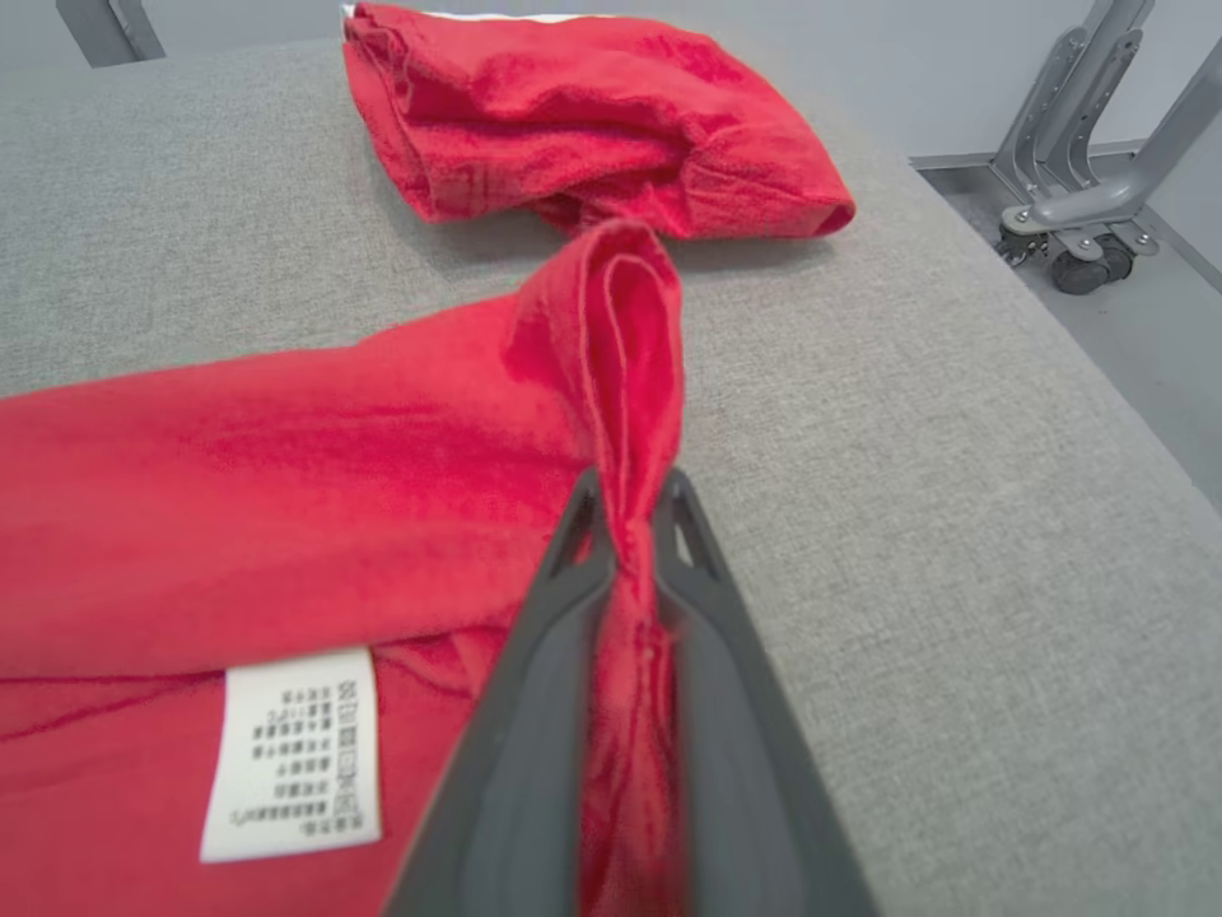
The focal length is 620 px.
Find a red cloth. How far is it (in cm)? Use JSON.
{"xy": [595, 119], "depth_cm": 18.1}
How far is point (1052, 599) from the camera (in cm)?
14.9
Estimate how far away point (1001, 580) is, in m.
0.151
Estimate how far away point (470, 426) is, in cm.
13.1
